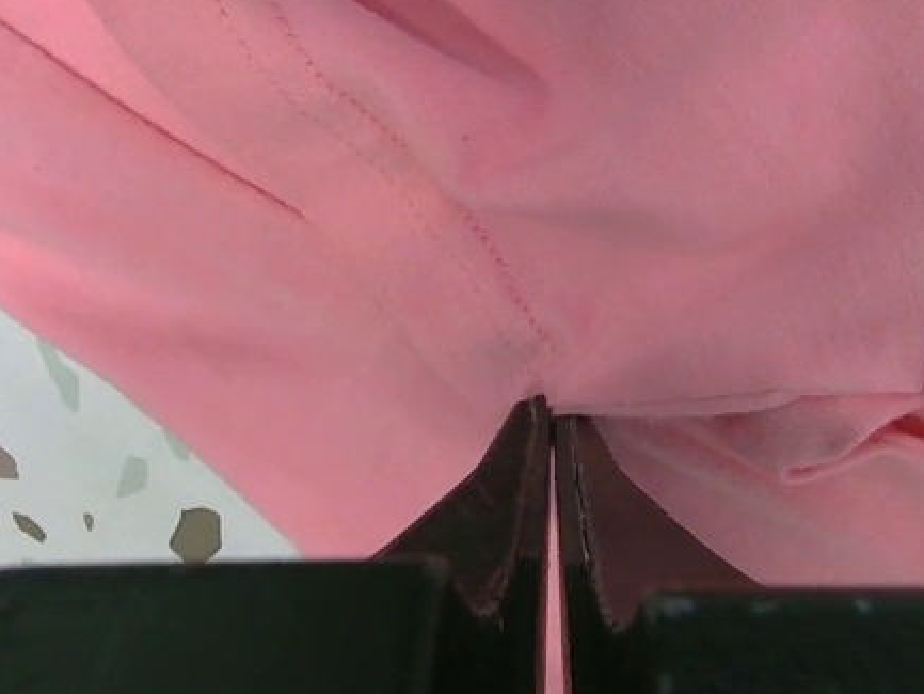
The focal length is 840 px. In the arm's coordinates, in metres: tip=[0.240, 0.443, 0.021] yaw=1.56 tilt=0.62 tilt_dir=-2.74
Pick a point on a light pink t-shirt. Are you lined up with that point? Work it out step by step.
Light pink t-shirt: pixel (715, 118)
Spot straight below the gripper: (553, 423)
Gap right in the picture ≈ 0.027 m
Gap up in the picture ≈ 0.054 m
Picture right, in the arm's axes = (cos(yaw), sin(yaw)) = (cos(1.56), sin(1.56)) = (0.011, 1.000)
Picture up, in the arm's axes = (-sin(yaw), cos(yaw)) = (-1.000, 0.011)
Move = gap right × picture right + gap up × picture up = 0.027 × (0.011, 1.000) + 0.054 × (-1.000, 0.011) = (-0.054, 0.028) m
Target = tip + move = (0.240, 0.443) + (-0.054, 0.028) = (0.186, 0.471) m
Length of the move = √((-0.054)² + 0.028²) = 0.061 m
Lined up (within 0.02 m)? 0.061 ≥ 0.02, so no
